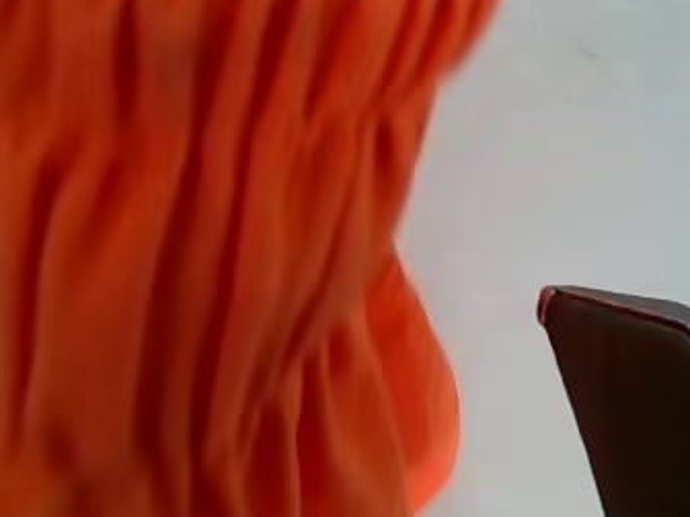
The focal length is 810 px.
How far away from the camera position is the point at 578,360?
0.324 feet

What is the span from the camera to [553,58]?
0.928 ft

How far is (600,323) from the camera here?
9.4 cm

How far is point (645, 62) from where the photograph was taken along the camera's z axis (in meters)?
0.297

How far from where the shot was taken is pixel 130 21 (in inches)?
3.02

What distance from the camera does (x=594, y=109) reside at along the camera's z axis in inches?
11.23
